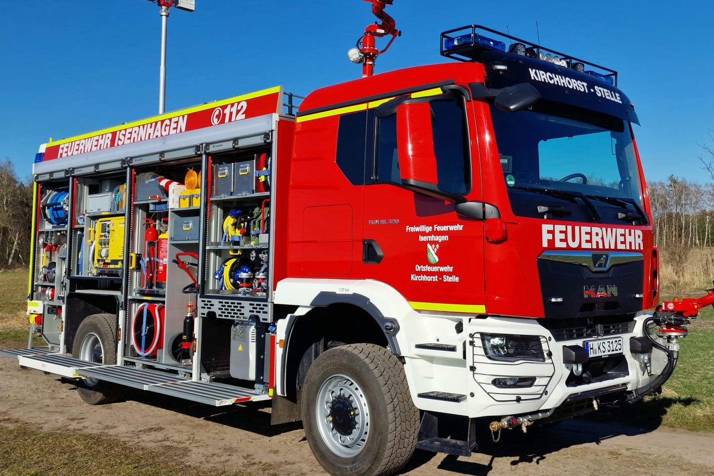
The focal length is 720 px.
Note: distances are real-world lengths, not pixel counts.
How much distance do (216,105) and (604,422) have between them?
17.3 feet

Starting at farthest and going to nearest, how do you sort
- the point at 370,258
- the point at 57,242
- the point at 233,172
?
the point at 57,242 > the point at 233,172 > the point at 370,258

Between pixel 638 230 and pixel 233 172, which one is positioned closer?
pixel 638 230

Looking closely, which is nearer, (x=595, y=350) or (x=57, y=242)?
(x=595, y=350)

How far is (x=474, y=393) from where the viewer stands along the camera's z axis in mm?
4841

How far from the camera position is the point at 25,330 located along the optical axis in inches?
712

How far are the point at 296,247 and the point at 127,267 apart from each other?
9.84 ft

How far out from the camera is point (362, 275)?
580 centimetres

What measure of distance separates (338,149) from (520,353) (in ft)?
7.77

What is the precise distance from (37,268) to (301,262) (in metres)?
5.74

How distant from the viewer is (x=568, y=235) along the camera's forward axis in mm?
5175

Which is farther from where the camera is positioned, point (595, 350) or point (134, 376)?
point (134, 376)

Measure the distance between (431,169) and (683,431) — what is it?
13.9 feet

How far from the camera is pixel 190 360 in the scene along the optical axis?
8001 mm

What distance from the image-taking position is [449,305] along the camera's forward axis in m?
5.12

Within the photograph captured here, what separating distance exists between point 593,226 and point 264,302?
9.92ft

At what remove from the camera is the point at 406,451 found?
5346 mm

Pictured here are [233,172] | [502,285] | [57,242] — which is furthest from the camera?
[57,242]

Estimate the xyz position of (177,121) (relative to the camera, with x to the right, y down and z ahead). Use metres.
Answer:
(-1.96, -1.29, 7.99)

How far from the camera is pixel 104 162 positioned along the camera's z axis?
9.12m

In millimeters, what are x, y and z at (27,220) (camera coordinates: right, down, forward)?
(-27679, -1498, 62396)

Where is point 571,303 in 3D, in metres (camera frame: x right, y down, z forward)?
(1.55, 0.47, 5.14)

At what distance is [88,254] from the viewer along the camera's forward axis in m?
9.46
